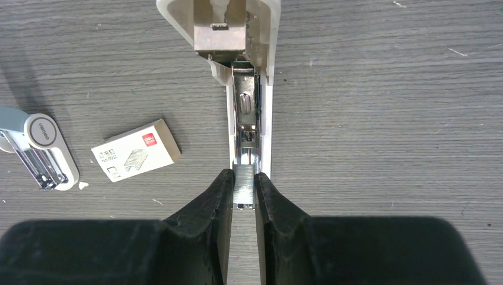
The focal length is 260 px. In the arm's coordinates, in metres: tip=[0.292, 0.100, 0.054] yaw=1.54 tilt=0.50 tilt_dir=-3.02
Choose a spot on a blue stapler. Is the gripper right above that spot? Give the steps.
Blue stapler: at (38, 151)
Where the gripper would land: (243, 176)
Gap right in the image ≈ -0.149 m
Gap up in the image ≈ 0.000 m
Image right, in the arm's axes = (cos(yaw), sin(yaw)) = (cos(1.54), sin(1.54)) = (0.031, 1.000)
Image up, in the arm's axes = (-sin(yaw), cos(yaw)) = (-1.000, 0.031)
Move = gap right × image right + gap up × image up = -0.149 × (0.031, 1.000) + 0.000 × (-1.000, 0.031) = (-0.005, -0.149) m
Goal = tip + move = (0.292, 0.100) + (-0.005, -0.149) = (0.287, -0.049) m
Distance to move = √((-0.005)² + (-0.149)²) = 0.149 m
Lined up (within 0.02 m)? 0.149 ≥ 0.02, so no
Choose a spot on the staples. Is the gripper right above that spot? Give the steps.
Staples: at (244, 191)
Where the gripper would land: (243, 176)
Gap right in the image ≈ 0.001 m
Gap up in the image ≈ -0.008 m
Image right, in the arm's axes = (cos(yaw), sin(yaw)) = (cos(1.54), sin(1.54)) = (0.031, 1.000)
Image up, in the arm's axes = (-sin(yaw), cos(yaw)) = (-1.000, 0.031)
Move = gap right × image right + gap up × image up = 0.001 × (0.031, 1.000) + (-0.008) × (-1.000, 0.031) = (0.008, 0.001) m
Goal = tip + move = (0.292, 0.100) + (0.008, 0.001) = (0.300, 0.101) m
Distance to move = √(0.008² + 0.001²) = 0.008 m
Lined up (within 0.02 m)? 0.008 < 0.02, so yes
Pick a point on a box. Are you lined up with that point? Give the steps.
Box: at (135, 150)
Where the gripper would land: (243, 176)
Gap right in the image ≈ -0.077 m
Gap up in the image ≈ 0.003 m
Image right, in the arm's axes = (cos(yaw), sin(yaw)) = (cos(1.54), sin(1.54)) = (0.031, 1.000)
Image up, in the arm's axes = (-sin(yaw), cos(yaw)) = (-1.000, 0.031)
Move = gap right × image right + gap up × image up = -0.077 × (0.031, 1.000) + 0.003 × (-1.000, 0.031) = (-0.005, -0.077) m
Goal = tip + move = (0.292, 0.100) + (-0.005, -0.077) = (0.287, 0.023) m
Distance to move = √((-0.005)² + (-0.077)²) = 0.077 m
Lined up (within 0.02 m)? 0.077 ≥ 0.02, so no
